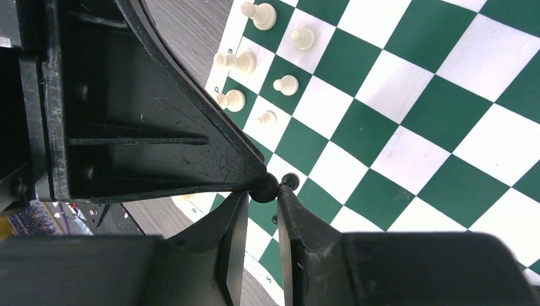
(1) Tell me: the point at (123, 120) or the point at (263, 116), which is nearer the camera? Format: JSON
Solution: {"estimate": "point at (123, 120)"}
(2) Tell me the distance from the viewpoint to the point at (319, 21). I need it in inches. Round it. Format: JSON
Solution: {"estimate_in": 8}
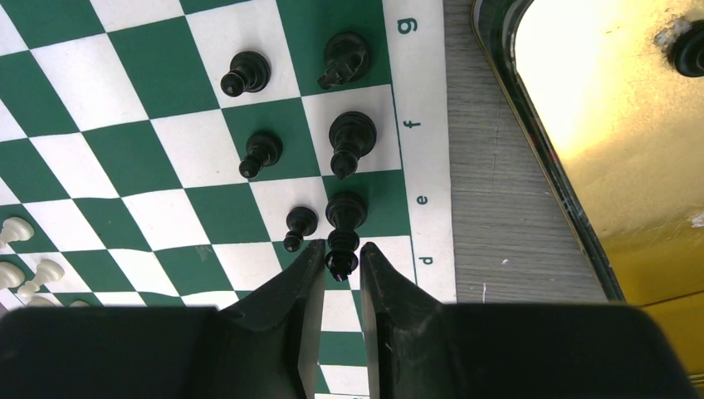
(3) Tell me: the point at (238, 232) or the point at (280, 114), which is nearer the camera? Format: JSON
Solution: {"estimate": "point at (280, 114)"}
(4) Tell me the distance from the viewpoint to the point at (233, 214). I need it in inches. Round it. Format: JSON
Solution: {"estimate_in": 7}
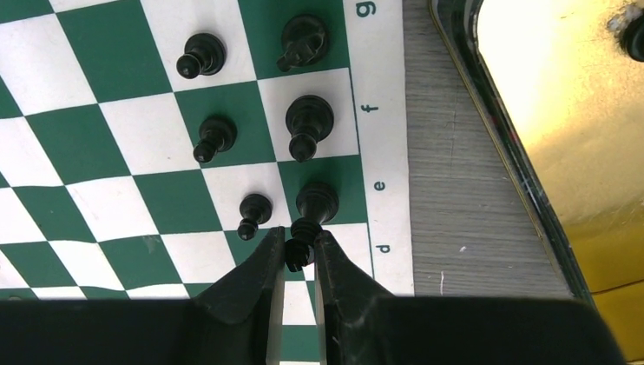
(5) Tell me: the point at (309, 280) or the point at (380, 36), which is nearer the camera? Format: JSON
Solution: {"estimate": "point at (380, 36)"}
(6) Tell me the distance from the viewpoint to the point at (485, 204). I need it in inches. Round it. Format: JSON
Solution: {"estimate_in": 7}
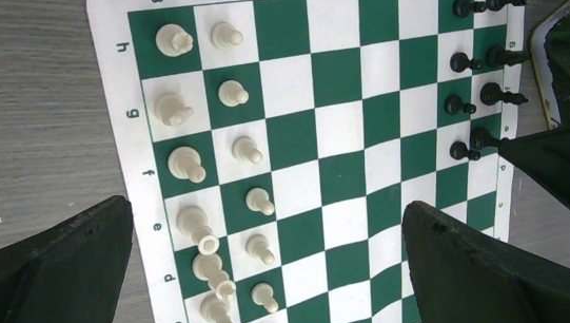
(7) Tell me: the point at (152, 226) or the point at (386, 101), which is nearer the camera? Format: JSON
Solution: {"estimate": "point at (152, 226)"}
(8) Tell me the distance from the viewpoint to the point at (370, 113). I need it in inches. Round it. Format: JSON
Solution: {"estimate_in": 13}
